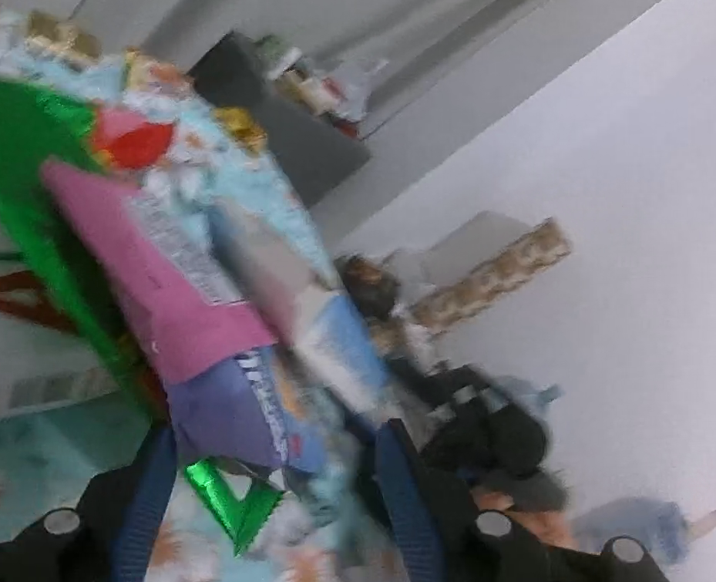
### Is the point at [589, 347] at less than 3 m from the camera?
Yes

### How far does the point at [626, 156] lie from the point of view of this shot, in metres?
1.74 m

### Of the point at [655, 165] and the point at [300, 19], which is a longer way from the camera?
The point at [655, 165]

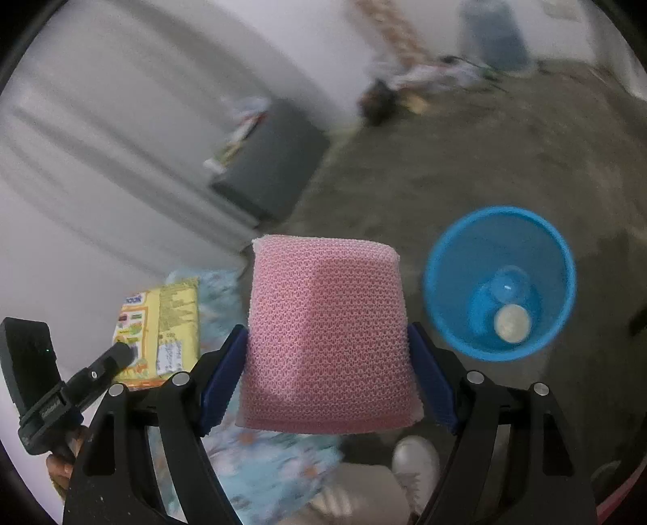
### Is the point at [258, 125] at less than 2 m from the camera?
Yes

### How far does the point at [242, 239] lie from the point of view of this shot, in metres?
1.29 m

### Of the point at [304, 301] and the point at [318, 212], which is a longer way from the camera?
The point at [318, 212]

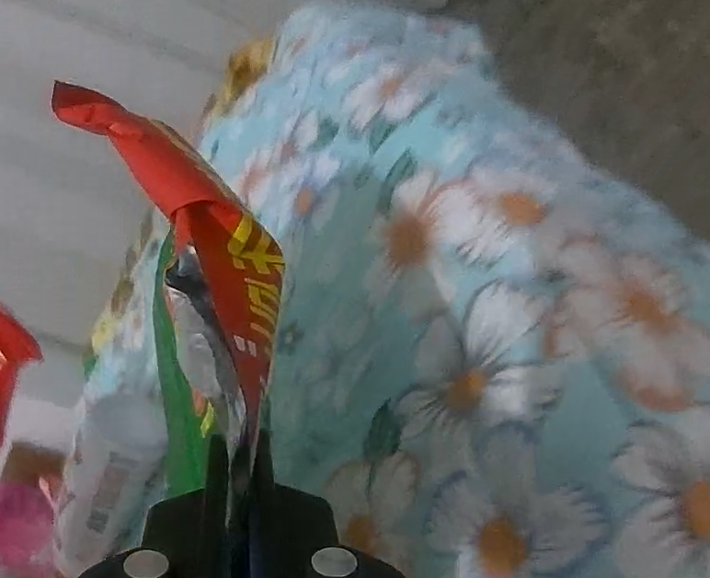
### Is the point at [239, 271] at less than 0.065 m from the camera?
No

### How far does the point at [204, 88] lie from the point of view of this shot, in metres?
1.13 m

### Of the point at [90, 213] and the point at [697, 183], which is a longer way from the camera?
The point at [90, 213]

